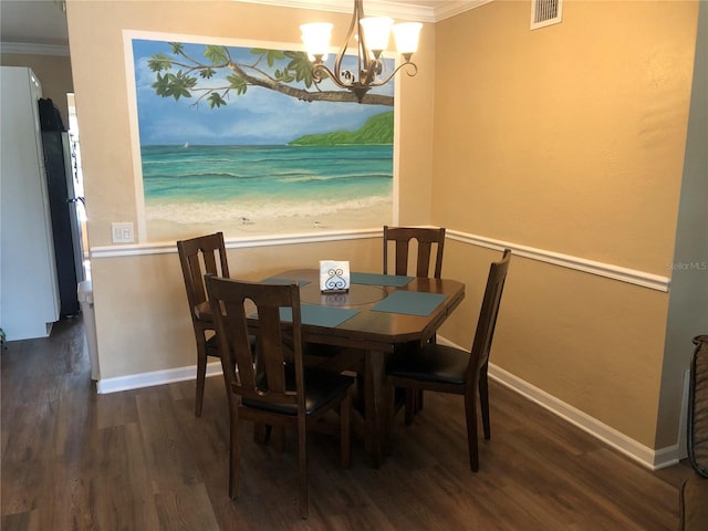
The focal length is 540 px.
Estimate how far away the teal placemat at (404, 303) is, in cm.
258.6
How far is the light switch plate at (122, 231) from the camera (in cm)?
322.9
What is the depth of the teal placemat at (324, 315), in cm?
238.3
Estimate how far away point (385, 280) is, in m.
3.055
